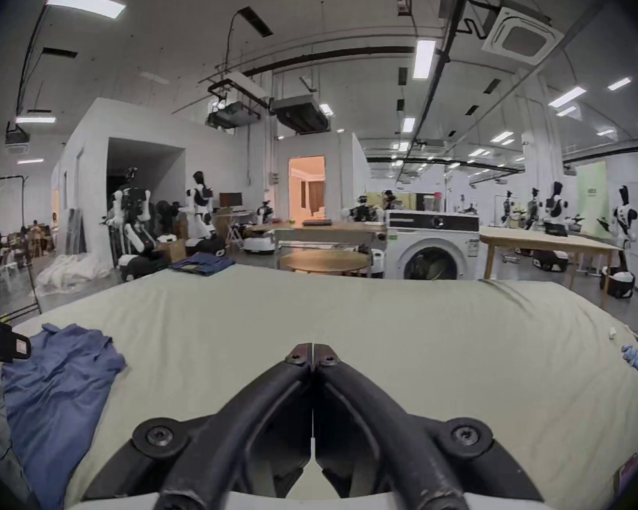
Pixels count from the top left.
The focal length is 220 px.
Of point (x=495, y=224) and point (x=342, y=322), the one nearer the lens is point (x=342, y=322).
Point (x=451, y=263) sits 1.21 m from the camera.
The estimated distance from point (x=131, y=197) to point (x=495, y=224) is 8.52 m.
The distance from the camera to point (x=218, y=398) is 0.28 m.
